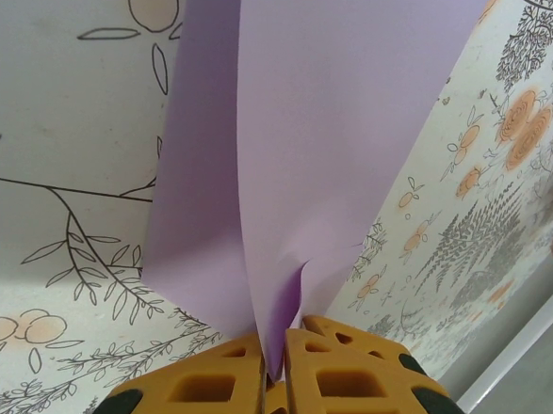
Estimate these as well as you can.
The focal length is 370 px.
Query: Where along the depth axis is the spot at pixel [525, 50], counting from the camera? Report lengths in inches. Tell me briefly.
Result: Approximately 6.1 in.
Query: How far is the spot at pixel [19, 134] from me, looking through this camera? Report lengths in inches. Tell me briefly.
Result: Maybe 2.4 in.
Query: depth from camera for the spot at pixel [188, 372]
Report lengths in inches. Tell me briefly.
Result: Around 2.8 in.
Query: Find the distance between the spot at pixel [212, 201] and the camera. Report lengths in inches. Answer in a sentence.
Result: Its depth is about 3.7 in.
